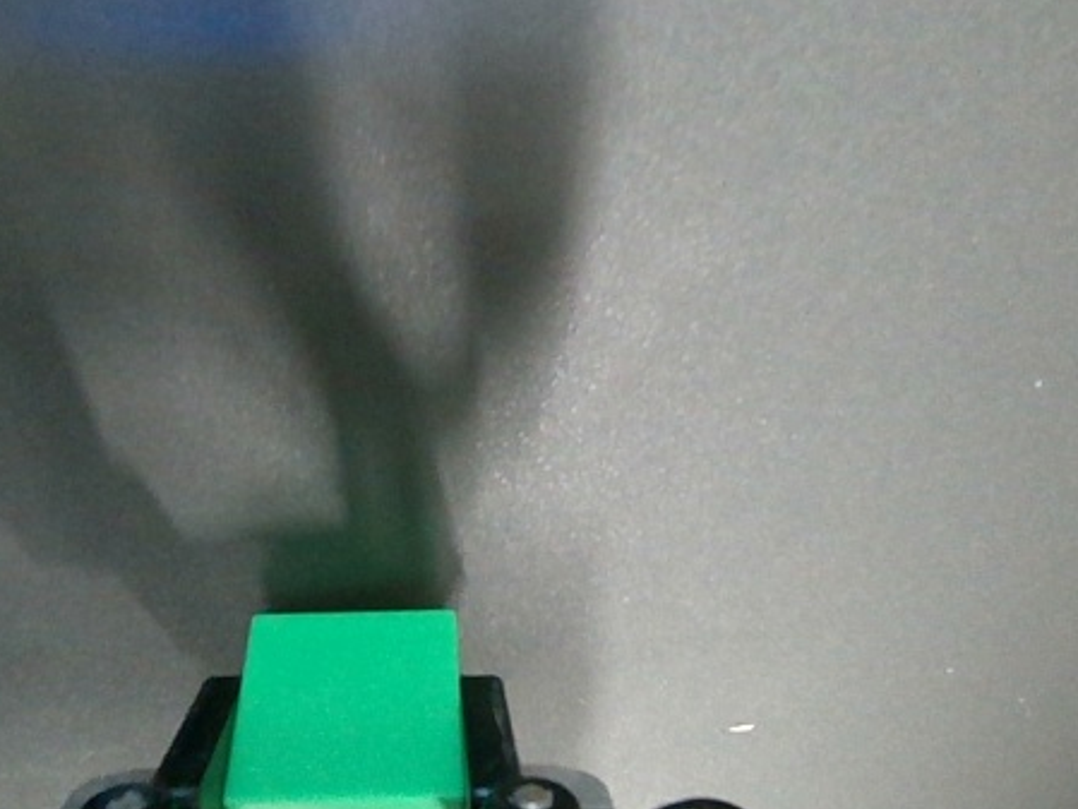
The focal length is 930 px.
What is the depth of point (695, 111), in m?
0.111
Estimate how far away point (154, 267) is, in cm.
11.8
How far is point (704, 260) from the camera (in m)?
0.123
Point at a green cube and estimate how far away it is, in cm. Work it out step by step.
Position in the image: (349, 786)
Edge pixels: (230, 763), (463, 758)
Span in pixels = sqrt((463 - 230)**2 + (763 - 758)**2) = 233 px
Physical span ~ 3.3 cm
Distance from the camera = focal length * physical span / span in pixels = 930 * 3.3 / 233 = 13.2 cm
